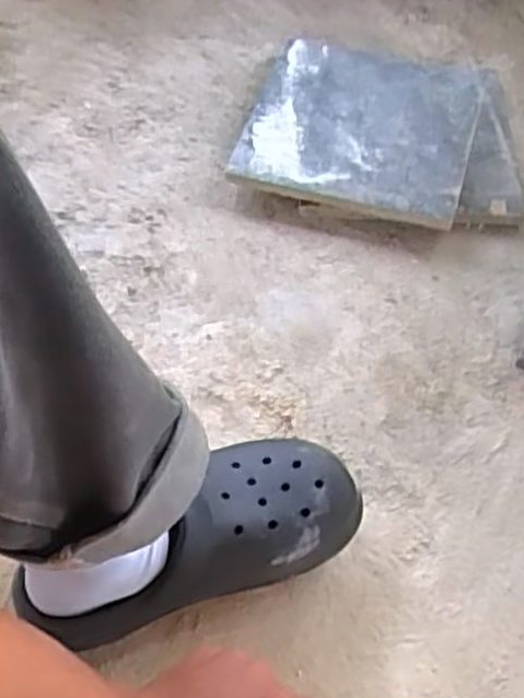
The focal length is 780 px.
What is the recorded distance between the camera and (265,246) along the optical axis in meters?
0.840

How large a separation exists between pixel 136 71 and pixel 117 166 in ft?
0.538

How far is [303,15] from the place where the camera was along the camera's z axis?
1.061m

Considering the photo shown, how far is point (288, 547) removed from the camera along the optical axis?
0.586 metres

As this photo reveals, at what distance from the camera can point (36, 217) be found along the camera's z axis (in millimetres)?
299

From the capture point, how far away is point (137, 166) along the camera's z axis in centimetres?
90.0

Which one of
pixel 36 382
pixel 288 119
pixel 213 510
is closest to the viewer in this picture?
pixel 36 382

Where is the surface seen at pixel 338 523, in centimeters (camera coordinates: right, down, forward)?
(5.9, 13.5, 60.1)

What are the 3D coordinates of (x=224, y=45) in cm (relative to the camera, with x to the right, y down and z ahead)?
(-4.8, -39.4, 102.1)

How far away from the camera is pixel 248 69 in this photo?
100.1 cm

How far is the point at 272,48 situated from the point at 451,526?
0.657 m

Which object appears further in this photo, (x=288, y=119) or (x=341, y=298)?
(x=288, y=119)

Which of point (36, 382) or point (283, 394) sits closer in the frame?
point (36, 382)

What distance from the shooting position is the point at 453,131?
35.36 inches

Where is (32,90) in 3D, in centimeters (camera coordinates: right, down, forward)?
(-27.8, -31.3, 95.4)

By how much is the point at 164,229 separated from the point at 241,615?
1.381 feet

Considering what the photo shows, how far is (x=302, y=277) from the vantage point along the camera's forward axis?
816 mm

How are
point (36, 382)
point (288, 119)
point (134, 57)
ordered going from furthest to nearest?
point (134, 57), point (288, 119), point (36, 382)

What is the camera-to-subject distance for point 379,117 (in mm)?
916

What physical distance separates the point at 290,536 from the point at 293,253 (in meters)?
0.348

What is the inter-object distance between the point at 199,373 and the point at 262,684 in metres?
0.345

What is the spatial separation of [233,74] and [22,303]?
0.748m
